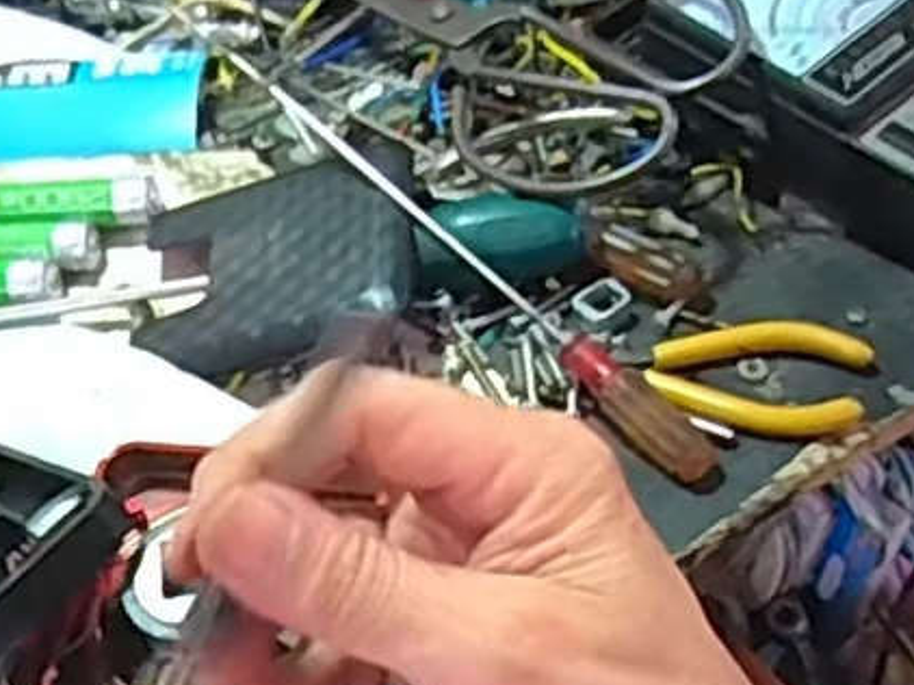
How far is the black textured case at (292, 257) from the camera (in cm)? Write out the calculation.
Edges: (132, 335), (416, 243)
Physical size ≈ 10.1 cm
Size in pixels = √((416 - 132)² + (335 - 243)²) = 299 px
Focal length ≈ 1310 px
Depth = focal length · physical size / size in pixels = 1310 · 10.1 / 299 = 44.3 cm
